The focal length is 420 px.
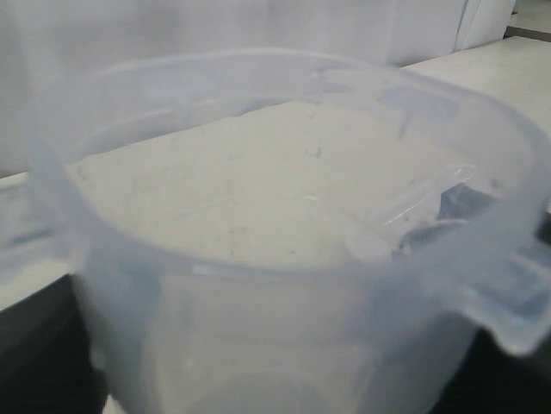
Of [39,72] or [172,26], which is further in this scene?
[172,26]

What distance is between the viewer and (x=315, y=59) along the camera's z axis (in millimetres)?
572

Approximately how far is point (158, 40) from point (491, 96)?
1.413 ft

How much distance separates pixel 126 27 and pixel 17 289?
25.1 cm

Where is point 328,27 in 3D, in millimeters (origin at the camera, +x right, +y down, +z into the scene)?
(73, -213, 567)

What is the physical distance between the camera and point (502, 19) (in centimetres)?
84.2

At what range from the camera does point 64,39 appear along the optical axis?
1.199ft

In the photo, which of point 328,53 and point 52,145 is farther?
point 328,53

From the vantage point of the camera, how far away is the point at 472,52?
2.584 feet

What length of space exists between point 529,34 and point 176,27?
0.85 metres

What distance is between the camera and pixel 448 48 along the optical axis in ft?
2.53

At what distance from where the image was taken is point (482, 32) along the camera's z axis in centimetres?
81.5

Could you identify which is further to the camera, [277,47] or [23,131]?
[277,47]

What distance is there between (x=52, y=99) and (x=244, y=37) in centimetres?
21.5

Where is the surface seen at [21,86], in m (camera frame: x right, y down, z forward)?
(-0.212, -0.085, 0.359)

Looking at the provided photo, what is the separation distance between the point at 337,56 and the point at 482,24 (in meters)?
0.38

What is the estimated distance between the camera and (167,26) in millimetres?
421

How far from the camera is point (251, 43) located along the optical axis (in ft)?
1.63

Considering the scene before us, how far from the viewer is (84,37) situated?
376 millimetres

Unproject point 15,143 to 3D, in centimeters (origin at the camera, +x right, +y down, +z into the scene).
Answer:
(-22.6, -3.9, 37.5)

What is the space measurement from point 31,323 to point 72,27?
1.173ft

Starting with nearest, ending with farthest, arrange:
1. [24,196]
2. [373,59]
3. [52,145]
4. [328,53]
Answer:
[24,196]
[52,145]
[328,53]
[373,59]

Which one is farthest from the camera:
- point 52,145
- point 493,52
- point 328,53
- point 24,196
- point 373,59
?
point 493,52
